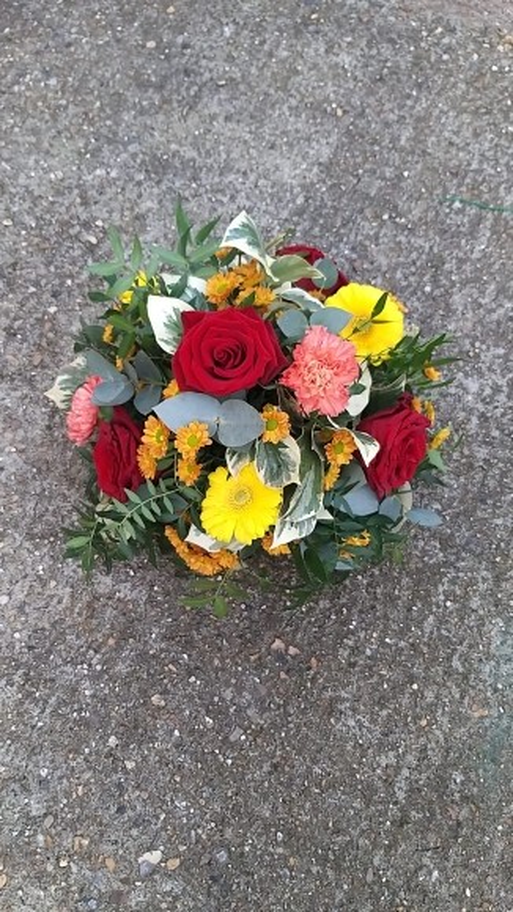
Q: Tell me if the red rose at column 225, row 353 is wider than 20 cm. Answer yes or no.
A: no
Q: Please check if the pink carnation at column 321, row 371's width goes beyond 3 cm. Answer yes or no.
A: yes
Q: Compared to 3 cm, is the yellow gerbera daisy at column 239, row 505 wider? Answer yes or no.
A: yes
